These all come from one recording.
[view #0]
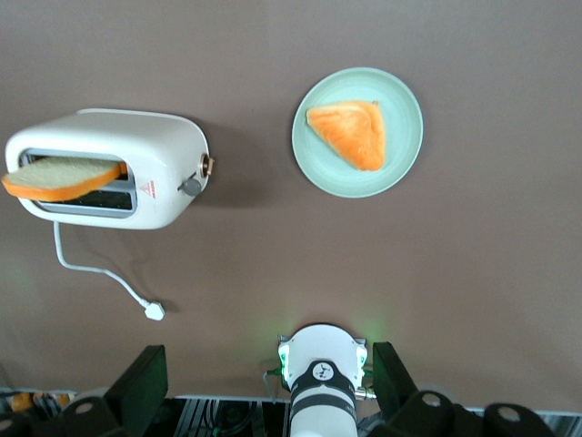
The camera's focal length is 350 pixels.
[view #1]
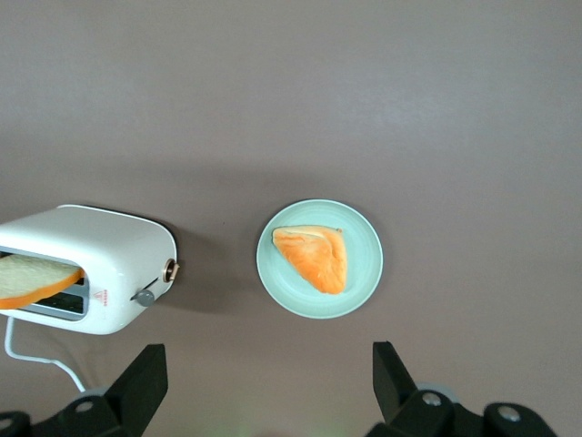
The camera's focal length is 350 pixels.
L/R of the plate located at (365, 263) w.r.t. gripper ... right
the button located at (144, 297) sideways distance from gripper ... left by 19.4 centimeters
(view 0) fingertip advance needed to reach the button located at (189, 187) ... 31.8 centimeters
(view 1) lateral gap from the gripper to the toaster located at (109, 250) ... left by 23.7 centimeters
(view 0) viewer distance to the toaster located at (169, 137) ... 47.4 centimeters
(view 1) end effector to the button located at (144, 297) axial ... 30.4 centimeters
